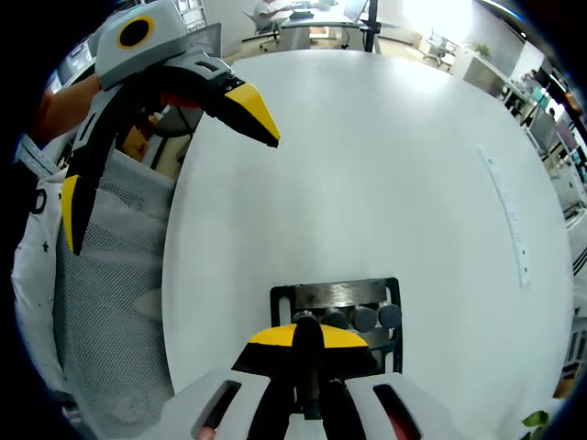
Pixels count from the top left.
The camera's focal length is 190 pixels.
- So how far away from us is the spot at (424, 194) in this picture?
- 22.6 cm
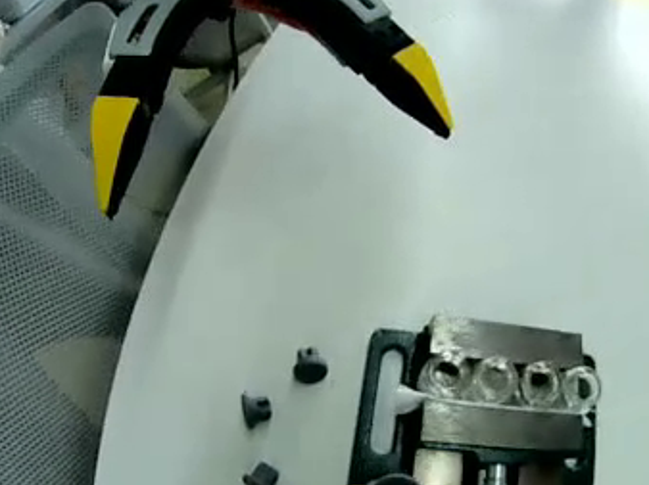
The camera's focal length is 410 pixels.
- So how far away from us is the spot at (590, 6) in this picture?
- 46.2 cm
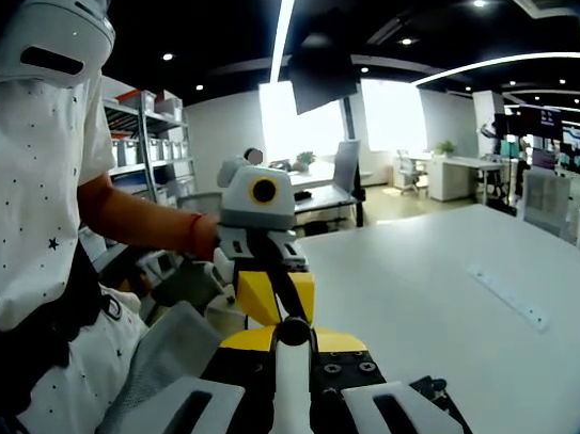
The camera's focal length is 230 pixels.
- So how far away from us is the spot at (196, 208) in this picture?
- 149.8 cm
